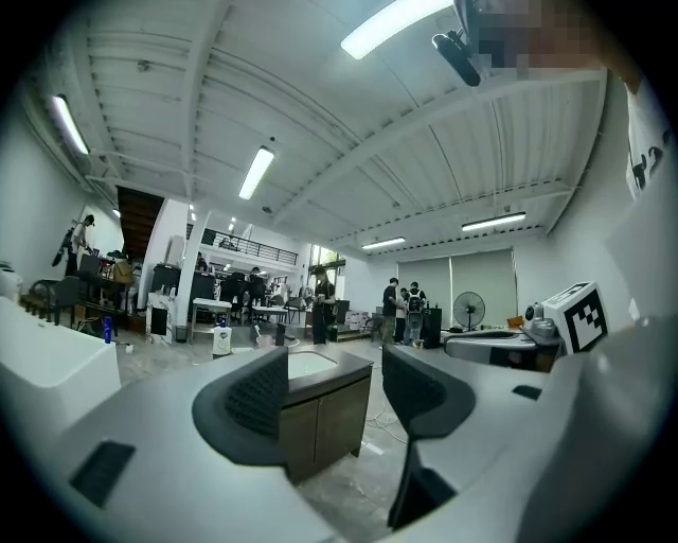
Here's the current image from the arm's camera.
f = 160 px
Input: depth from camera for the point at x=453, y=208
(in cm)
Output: 259.0 centimeters
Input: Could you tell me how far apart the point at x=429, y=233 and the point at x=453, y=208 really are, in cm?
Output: 144.5 centimeters
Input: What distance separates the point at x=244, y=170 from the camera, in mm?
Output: 2219 millimeters
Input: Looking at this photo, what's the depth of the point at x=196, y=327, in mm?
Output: 2545 millimeters
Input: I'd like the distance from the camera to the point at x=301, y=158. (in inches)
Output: 79.9 inches
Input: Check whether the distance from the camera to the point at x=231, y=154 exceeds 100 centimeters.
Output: Yes
